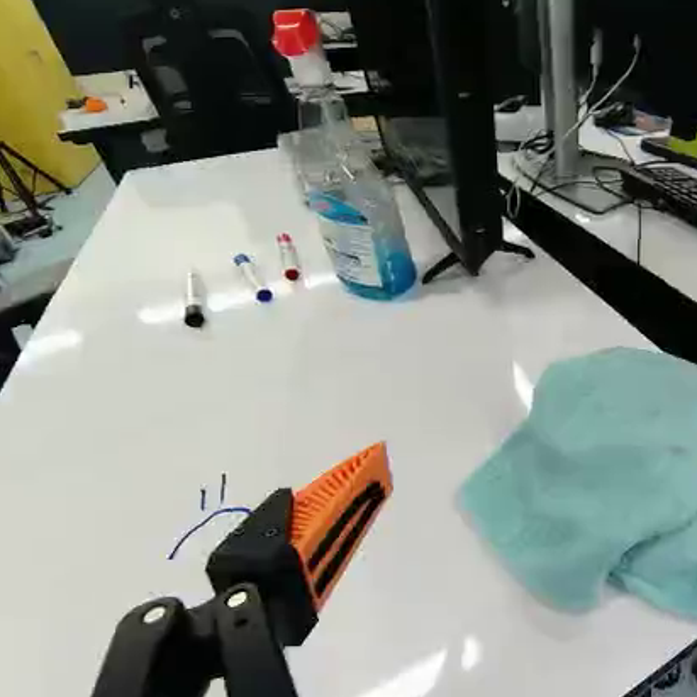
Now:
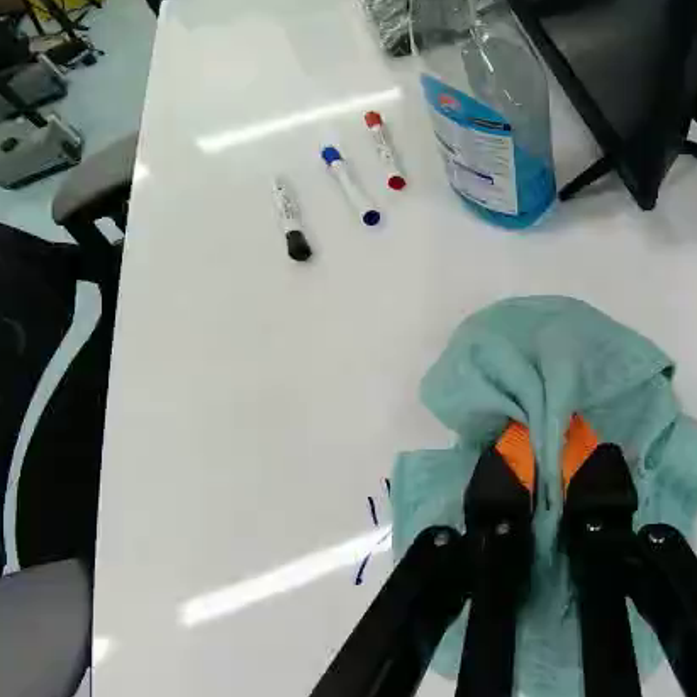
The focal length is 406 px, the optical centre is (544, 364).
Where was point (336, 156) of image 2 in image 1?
[245, 260]
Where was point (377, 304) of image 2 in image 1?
[253, 351]
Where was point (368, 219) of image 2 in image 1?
[261, 296]
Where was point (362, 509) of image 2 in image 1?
[194, 498]
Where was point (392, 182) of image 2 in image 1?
[288, 274]
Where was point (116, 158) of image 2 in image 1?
[46, 277]
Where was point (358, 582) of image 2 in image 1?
[170, 558]
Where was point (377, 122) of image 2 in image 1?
[286, 240]
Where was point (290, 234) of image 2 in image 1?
[189, 307]
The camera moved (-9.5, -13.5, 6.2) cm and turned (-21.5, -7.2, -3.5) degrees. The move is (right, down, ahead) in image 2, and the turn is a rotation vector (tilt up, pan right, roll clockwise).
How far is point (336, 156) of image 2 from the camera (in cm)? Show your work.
Match in image 1: (245, 260)
Lens distortion: small
Corrected for the turn = (245, 260) rotated by (21.5, 7.2, 3.5) degrees = (282, 69)
Shift in y = 69 - 156 = -87 px
Pixels from centre = 69 - 364 = -295 px
Depth = (focal length * move down - pixels from centre * move ahead) / shift = (406 * (-13.5) - (-295) * 6.2) / (-87) = (-5481 - (-1829)) / (-87) = -3652 / (-87) = 42.0 cm
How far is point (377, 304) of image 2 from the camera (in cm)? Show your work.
Match in image 1: (253, 351)
Lens distortion: small
Corrected for the turn = (253, 351) rotated by (21.5, 7.2, 3.5) degrees = (308, 179)
Shift in y = 179 - 304 = -125 px
Pixels from centre = 179 - 364 = -185 px
Depth = (focal length * move down - pixels from centre * move ahead) / shift = (406 * (-13.5) - (-185) * 6.2) / (-125) = (-5481 - (-1147)) / (-125) = -4334 / (-125) = 34.7 cm
